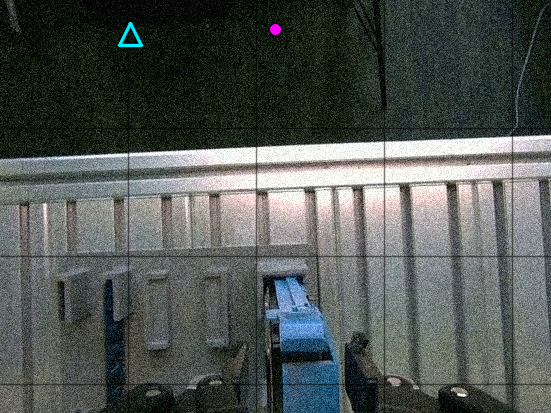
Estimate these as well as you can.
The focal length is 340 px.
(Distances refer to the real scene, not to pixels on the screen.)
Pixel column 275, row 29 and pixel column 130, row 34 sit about four hundred seventy-eight millimetres from each other.
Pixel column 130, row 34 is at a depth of one thousand one hundred fourteen millimetres.
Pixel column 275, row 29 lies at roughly one thousand one hundred twenty-seven millimetres from the camera.
